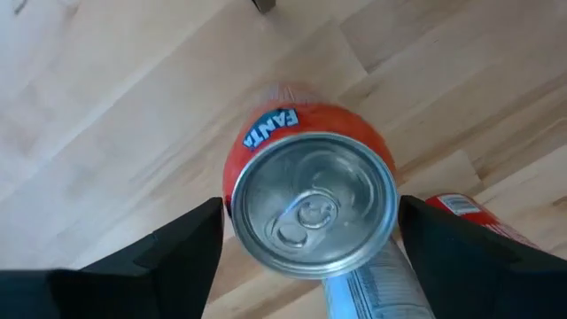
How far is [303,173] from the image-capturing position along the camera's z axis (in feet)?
0.306

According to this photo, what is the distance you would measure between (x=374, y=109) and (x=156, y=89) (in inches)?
6.06

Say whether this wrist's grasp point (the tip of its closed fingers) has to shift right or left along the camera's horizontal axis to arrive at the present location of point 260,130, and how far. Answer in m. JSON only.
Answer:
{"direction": "left", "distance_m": 0.019}

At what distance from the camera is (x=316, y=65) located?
0.637 feet

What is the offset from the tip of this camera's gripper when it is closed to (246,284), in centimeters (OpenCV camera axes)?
(-4.6, 9.3, 15.1)

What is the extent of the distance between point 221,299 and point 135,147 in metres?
0.158

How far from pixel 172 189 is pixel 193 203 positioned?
0.020 m

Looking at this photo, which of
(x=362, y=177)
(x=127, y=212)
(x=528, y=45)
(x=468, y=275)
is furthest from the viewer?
(x=127, y=212)

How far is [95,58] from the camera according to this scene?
0.623ft

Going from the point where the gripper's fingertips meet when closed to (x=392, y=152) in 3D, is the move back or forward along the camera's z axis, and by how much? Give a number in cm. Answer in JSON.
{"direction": "forward", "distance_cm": 10.8}

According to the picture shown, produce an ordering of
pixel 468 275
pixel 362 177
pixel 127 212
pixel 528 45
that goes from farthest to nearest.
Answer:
pixel 127 212 > pixel 528 45 > pixel 362 177 > pixel 468 275

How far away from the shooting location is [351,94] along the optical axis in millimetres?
201

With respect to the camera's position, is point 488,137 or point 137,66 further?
point 488,137

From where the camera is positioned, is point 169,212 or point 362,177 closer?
point 362,177

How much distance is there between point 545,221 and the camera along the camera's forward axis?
0.790ft

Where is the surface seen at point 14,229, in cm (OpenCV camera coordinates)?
(-22.5, 5.6, 23.5)

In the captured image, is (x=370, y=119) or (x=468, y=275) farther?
(x=370, y=119)

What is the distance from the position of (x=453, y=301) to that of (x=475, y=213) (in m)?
0.146

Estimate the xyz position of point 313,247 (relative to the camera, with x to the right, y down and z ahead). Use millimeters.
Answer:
(9, 30, 99)

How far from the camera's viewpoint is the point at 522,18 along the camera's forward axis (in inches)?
7.32

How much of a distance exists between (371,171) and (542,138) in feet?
0.685

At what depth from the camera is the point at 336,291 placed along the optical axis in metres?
0.162

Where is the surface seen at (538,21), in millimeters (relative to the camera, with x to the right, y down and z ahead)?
(166, -92, 187)

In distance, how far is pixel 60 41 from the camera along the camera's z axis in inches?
7.31

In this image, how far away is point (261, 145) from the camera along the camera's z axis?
91 millimetres

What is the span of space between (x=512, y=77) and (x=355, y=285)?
0.593 feet

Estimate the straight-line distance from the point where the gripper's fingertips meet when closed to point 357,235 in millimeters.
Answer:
19
